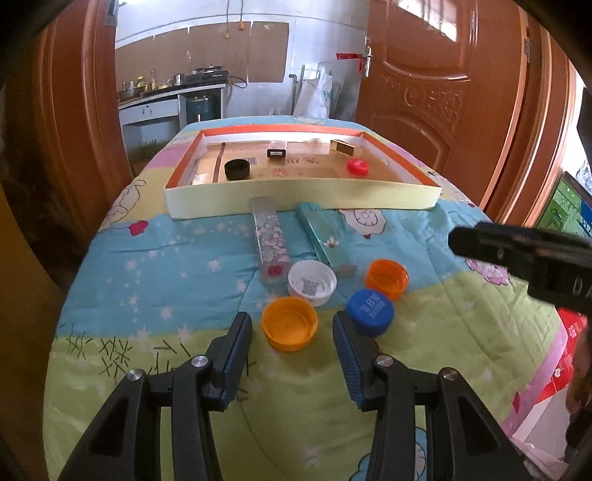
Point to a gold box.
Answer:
(343,146)

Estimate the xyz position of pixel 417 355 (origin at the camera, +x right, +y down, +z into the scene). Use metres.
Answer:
(0.075, 0.059, 0.115)

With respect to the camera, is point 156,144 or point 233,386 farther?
point 156,144

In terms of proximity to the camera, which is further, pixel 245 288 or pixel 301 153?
pixel 301 153

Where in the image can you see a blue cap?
(371, 312)

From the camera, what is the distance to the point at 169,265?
0.486 ft

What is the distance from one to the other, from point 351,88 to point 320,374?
1816mm

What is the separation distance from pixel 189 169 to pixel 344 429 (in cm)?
29.2

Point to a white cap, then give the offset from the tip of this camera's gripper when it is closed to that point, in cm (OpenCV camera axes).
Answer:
(312, 282), offset (1.2, -2.0, 0.9)

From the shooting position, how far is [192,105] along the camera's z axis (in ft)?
4.258

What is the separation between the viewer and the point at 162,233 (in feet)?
0.561

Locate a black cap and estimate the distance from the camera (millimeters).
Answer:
[237,169], 236 millimeters

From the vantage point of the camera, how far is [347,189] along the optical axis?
7.98 inches

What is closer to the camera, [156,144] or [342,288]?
[342,288]

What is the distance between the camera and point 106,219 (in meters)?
0.181

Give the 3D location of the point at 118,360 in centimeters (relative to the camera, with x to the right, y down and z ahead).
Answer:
(-10.2, 5.9, 9.2)

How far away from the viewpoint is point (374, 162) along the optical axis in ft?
1.032

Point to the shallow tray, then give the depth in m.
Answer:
(296,194), 0.197 m

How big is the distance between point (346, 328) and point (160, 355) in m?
0.101

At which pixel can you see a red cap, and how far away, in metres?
[358, 165], 0.268 metres

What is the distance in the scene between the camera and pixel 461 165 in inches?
19.91

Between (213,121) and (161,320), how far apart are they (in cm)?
59.9

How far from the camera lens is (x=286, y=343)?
0.360 ft
